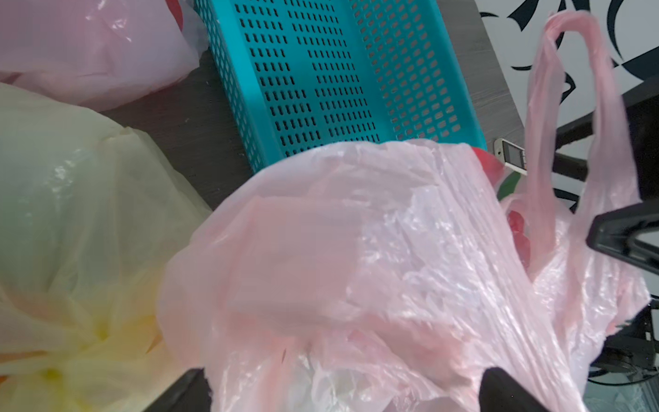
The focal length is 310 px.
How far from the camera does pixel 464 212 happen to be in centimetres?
12.2

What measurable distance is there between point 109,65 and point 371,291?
18.9cm

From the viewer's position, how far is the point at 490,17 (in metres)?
0.680

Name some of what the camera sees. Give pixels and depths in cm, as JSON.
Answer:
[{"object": "loose handle", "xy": [542, 102], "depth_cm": 17.2}]

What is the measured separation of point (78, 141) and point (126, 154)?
1.8 cm

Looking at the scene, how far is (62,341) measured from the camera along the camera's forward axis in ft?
0.395

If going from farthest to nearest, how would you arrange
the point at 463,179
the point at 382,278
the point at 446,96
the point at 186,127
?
the point at 446,96 > the point at 186,127 > the point at 463,179 > the point at 382,278

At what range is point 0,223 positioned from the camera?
0.121 metres

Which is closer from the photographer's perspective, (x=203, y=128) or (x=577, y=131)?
(x=577, y=131)

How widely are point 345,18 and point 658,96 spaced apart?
325mm

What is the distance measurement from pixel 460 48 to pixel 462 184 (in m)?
0.563

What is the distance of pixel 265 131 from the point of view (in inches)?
7.50

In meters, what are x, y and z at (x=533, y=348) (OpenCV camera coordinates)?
(0.076, 0.050, 0.114)

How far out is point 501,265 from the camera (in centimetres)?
12.0

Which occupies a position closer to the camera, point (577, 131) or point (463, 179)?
point (463, 179)

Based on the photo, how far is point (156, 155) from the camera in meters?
0.173

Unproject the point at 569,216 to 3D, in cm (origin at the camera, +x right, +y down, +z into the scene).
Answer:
(12.3, 0.5, 15.7)

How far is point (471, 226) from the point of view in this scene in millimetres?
121
